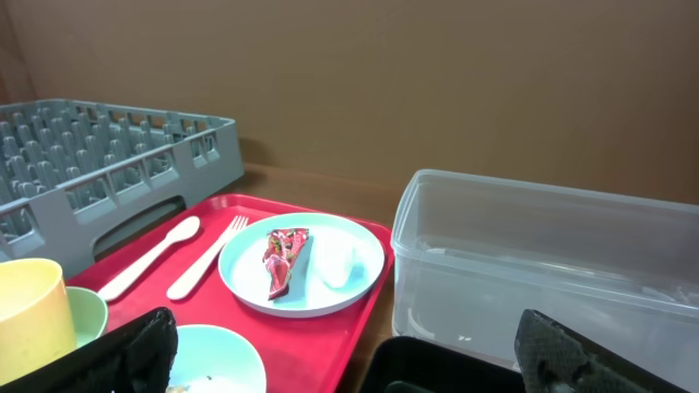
(1) How far left or right of the fingertips is the white crumpled scrap at pixel (341, 262) (cm)?
Solution: 0.7 centimeters to the left
(2) How far in front of the end effector tip, along its axis, is the white crumpled scrap at pixel (341, 262)?
1: 26.0 centimeters
2: 5.6 centimeters
3: 15.6 centimeters
4: 9.4 centimeters
Solution: 1
